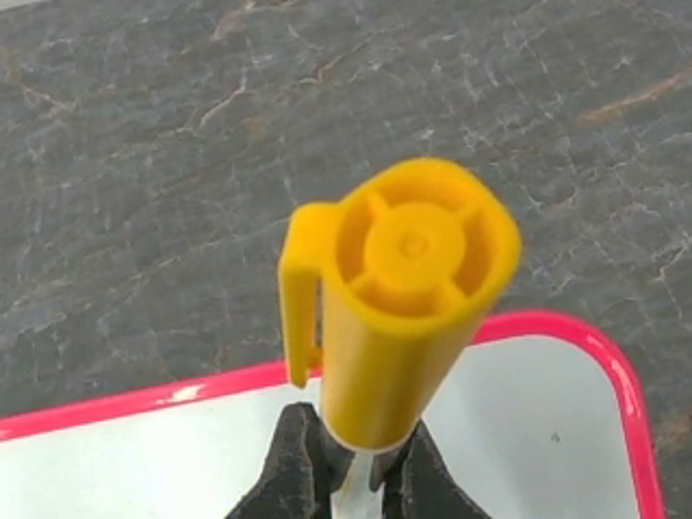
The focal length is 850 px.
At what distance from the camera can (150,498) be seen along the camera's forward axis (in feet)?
0.705

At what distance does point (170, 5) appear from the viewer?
0.569 metres

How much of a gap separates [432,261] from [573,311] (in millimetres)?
346

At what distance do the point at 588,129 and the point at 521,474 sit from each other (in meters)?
0.273

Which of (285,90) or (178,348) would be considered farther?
(285,90)

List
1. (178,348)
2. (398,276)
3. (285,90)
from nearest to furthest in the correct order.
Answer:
(398,276), (178,348), (285,90)

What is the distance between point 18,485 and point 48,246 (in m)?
0.302

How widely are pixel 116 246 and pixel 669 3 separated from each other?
0.330 meters

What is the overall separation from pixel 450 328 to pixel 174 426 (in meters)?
0.164

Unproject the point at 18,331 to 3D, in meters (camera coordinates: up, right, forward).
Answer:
(-0.041, -0.183, 0.478)

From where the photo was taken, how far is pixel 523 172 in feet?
1.416

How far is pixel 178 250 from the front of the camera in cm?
47.2

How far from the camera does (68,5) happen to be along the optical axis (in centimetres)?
59.8

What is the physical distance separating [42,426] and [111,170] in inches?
12.52

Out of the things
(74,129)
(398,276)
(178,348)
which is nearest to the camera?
(398,276)

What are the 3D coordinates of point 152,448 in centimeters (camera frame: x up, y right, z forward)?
(-4.8, -4.9, 21.4)

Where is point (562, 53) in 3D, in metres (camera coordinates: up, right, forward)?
(0.110, 0.116, 0.459)

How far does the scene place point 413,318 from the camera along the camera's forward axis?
0.062 metres

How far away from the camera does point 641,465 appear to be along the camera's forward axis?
0.194 m

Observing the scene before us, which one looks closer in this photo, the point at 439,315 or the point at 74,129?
the point at 439,315

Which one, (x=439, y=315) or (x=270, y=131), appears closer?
(x=439, y=315)

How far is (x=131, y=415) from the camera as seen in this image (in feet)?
0.702

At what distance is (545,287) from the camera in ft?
1.308
